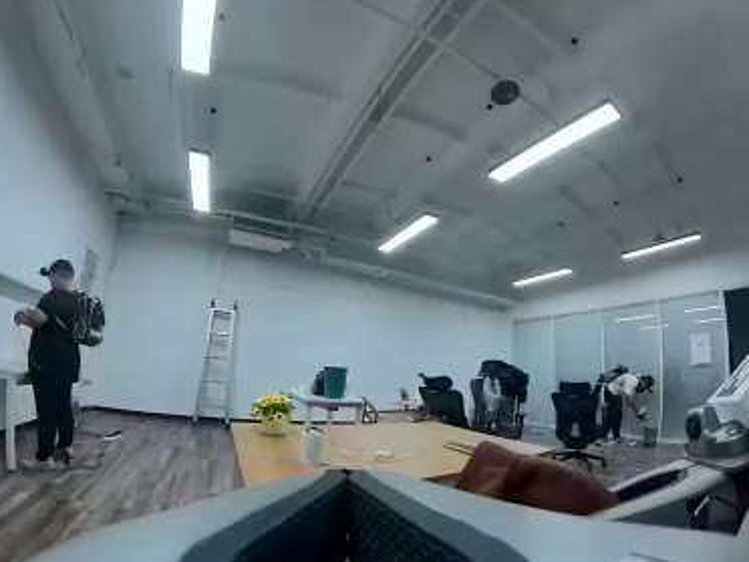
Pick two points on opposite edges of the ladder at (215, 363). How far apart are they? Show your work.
True span ≈ 155.2 cm
Edges: (212, 409), (220, 308)
Span in pixels = sqrt((220 - 212)^2 + (409 - 308)^2) = 101 px
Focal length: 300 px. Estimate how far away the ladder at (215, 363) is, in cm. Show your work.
Distance from the camera = focal length * true span / span in pixels = 300 * 155.2 / 101 = 461.0 cm
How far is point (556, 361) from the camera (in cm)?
545.6
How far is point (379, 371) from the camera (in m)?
5.322
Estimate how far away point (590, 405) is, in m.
2.606
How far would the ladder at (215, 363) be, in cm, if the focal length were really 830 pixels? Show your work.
Distance from the camera = focal length * true span / span in pixels = 830 * 155.2 / 101 = 1275.4 cm
